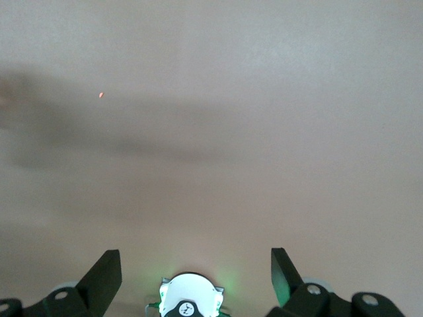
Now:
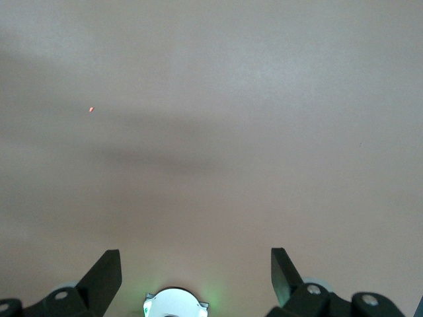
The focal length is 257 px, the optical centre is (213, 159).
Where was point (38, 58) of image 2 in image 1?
[45, 43]
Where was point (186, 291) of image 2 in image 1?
[201, 276]
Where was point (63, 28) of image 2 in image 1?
[69, 10]
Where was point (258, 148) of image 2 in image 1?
[274, 131]
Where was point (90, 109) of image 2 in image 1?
[100, 94]
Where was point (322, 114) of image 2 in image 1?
[342, 94]
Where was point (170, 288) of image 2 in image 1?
[185, 273]
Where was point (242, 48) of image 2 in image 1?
[256, 24]
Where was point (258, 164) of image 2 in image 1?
[274, 148]
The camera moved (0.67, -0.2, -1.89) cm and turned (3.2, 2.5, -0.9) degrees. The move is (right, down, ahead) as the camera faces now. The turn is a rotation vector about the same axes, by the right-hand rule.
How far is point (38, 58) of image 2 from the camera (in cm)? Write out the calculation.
Match in image 1: (45, 43)
Lens distortion: small
With the camera's turn undone = (45, 43) rotated by (-3.2, -2.5, 0.9) degrees = (35, 54)
Shift in y = 54 − 58 = -4 px, too small to triangulate
Depth by eye ≈ 60.2 cm
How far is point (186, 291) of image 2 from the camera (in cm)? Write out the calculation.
Match in image 1: (201, 276)
Lens distortion: small
With the camera's turn undone = (201, 276) rotated by (-3.2, -2.5, 0.9) degrees = (187, 294)
Shift in y = 294 − 291 = 3 px, too small to triangulate
Depth by eye ≈ 74.2 cm
